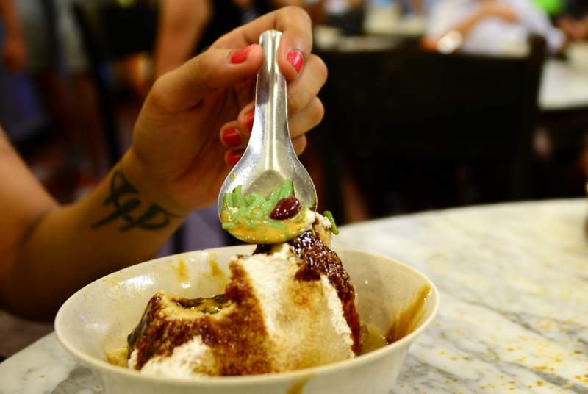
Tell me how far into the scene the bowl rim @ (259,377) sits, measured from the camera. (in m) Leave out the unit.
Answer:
0.377
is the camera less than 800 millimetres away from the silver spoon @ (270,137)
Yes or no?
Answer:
yes
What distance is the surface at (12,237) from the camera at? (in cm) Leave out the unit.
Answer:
68.8
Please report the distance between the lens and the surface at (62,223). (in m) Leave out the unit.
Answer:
0.672
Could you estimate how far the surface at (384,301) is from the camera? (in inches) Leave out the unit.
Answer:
19.1
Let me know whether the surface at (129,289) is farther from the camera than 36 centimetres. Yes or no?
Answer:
yes
